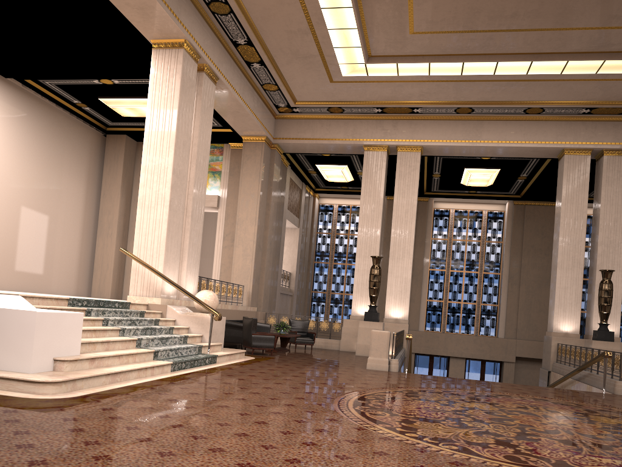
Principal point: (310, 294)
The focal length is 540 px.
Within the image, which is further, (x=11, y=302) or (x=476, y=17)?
(x=476, y=17)

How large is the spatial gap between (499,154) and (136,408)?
14498 millimetres

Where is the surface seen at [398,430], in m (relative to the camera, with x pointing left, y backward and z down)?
(-0.83, -5.08, 1.29)

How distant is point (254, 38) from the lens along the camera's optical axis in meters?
12.3

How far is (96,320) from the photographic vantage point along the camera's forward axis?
8.02 m

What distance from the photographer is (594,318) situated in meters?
15.0

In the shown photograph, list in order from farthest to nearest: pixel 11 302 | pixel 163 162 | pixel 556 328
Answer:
pixel 556 328, pixel 163 162, pixel 11 302

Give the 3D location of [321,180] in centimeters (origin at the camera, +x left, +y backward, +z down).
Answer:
(-44, -2199, -468)

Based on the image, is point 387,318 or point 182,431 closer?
point 182,431

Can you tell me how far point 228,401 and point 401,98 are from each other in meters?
12.0

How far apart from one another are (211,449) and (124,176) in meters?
15.6

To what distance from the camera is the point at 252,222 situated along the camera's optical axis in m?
16.4

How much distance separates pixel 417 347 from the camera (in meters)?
22.1

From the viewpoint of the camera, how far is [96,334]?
297 inches

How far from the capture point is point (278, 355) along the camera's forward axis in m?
12.5

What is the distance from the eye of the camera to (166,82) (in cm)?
1092

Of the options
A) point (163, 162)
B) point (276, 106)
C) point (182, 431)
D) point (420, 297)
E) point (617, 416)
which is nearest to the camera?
point (182, 431)

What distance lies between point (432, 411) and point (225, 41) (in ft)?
33.4

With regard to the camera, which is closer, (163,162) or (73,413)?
(73,413)

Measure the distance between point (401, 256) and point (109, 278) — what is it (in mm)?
9377

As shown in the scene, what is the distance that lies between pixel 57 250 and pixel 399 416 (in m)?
13.5

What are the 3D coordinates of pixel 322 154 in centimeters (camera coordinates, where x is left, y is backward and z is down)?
(-37, -1780, -468)

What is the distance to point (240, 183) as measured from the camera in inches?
653
